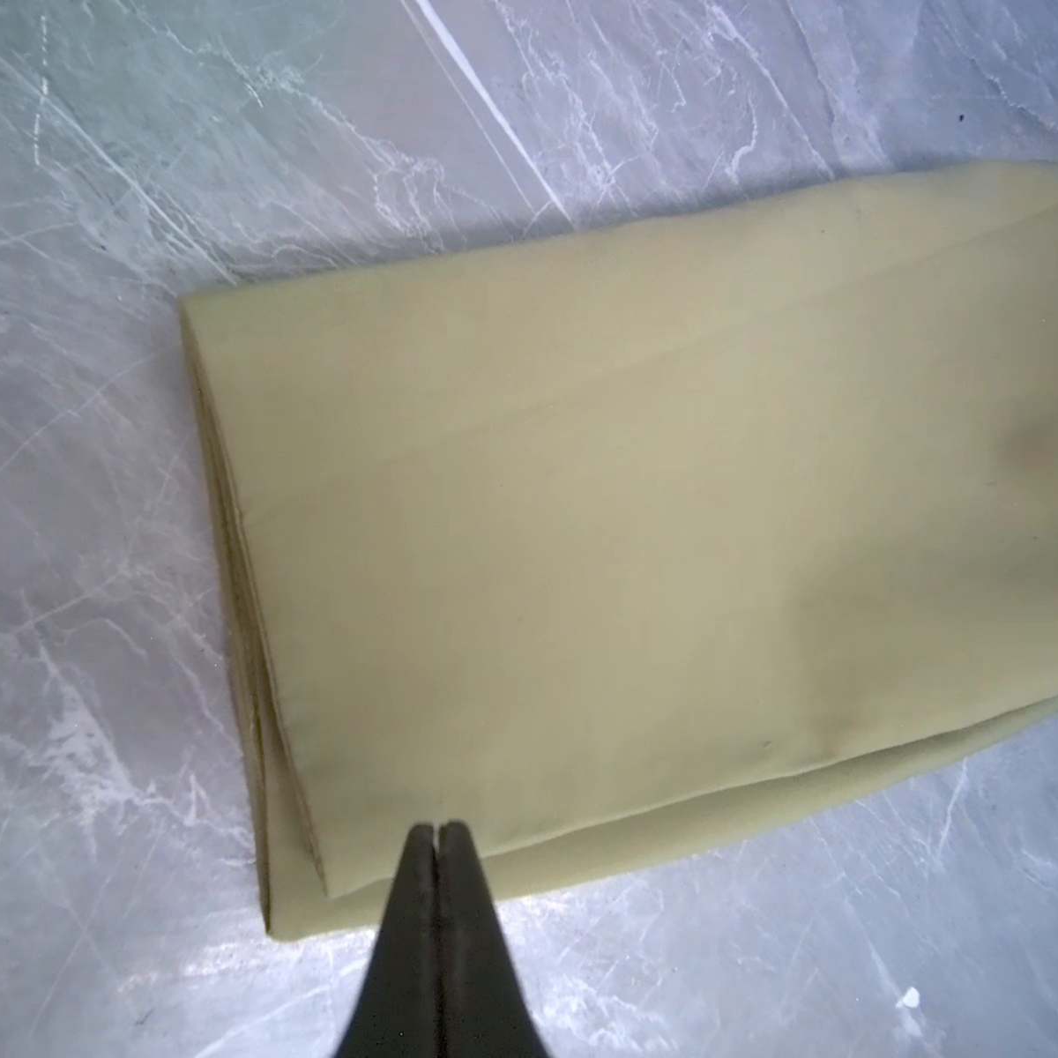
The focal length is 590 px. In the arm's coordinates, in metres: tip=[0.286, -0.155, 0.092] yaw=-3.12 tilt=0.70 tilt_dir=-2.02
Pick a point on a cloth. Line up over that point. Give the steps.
Cloth: pixel (693, 516)
Going straight down, the gripper lands at: (339, 758)
Error right in the picture ≈ 0.106 m
Error up in the picture ≈ 0.065 m
Picture right, in the arm's axes = (cos(yaw), sin(yaw)) = (cos(-3.12), sin(-3.12)) = (-1.000, -0.022)
Picture up, in the arm's axes = (-sin(yaw), cos(yaw)) = (0.022, -1.000)
Move = error right · picture right + error up · picture up = 0.106 · (-1.000, -0.022) + 0.065 · (0.022, -1.000) = (-0.105, -0.067) m
New position = tip + move = (0.286, -0.155) + (-0.105, -0.067) = (0.181, -0.222) m
Length of the move = √((-0.105)² + (-0.067)²) = 0.125 m
Lined up before the move (within 0.02 m)? 0.125 ≥ 0.02, so no
